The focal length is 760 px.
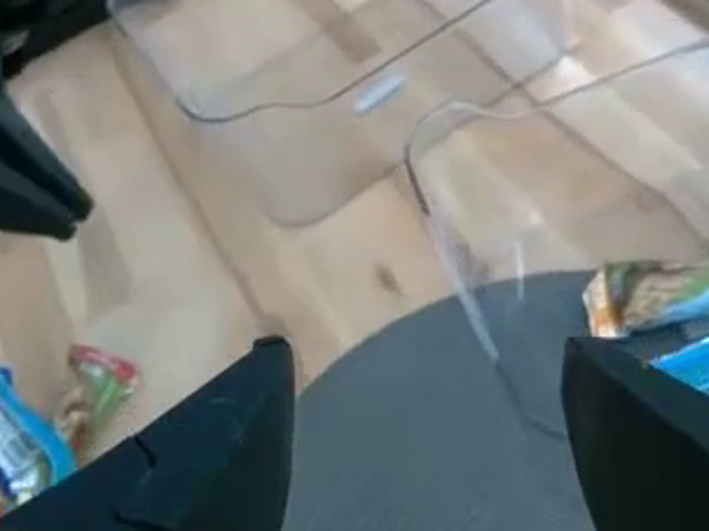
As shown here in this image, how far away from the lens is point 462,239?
42.6 cm

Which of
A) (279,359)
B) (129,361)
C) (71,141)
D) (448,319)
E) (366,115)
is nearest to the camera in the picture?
(279,359)

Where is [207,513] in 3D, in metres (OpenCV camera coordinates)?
(-0.013, 0.021, 0.067)

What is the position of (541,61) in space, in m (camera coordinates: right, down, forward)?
(0.121, -0.131, 0.487)

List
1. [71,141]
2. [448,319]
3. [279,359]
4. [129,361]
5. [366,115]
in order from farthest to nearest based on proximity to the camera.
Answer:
[71,141], [366,115], [129,361], [448,319], [279,359]

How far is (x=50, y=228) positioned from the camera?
29.1 cm

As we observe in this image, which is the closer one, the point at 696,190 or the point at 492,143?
the point at 696,190

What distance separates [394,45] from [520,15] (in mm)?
99

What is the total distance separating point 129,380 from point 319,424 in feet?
0.372

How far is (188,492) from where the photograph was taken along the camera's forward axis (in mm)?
65

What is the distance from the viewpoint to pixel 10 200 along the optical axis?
0.283 meters

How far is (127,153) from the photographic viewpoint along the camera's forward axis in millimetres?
536

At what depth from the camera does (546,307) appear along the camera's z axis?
15.32 inches

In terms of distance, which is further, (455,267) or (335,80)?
(335,80)

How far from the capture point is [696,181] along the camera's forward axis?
0.409 m

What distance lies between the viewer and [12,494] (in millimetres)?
356

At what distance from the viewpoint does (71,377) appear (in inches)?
16.15

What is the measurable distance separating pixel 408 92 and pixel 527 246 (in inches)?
5.77

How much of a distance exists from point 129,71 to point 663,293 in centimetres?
42.7

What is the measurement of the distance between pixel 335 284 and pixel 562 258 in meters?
0.125

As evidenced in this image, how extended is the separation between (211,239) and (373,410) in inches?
6.23

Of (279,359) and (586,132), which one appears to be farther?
(586,132)

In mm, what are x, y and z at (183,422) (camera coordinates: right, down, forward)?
(-17, 16, 79)
